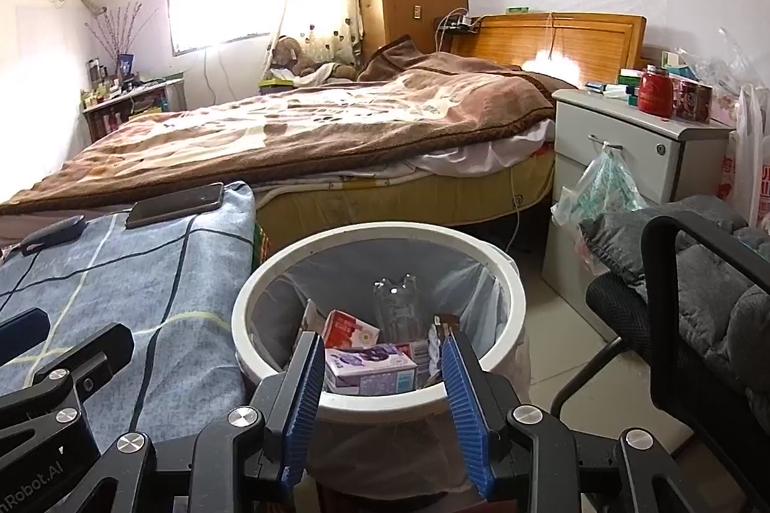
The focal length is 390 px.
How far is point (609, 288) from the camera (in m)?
0.457
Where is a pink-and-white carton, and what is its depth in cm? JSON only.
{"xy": [349, 329], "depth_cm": 36.7}
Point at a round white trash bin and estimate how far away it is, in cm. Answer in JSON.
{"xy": [379, 400], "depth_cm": 21.6}
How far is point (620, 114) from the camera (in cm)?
65.1
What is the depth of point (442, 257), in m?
0.392
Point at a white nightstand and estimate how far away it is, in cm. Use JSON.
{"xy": [638, 142], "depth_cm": 62.7}
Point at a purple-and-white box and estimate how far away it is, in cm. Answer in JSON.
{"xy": [370, 369], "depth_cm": 29.0}
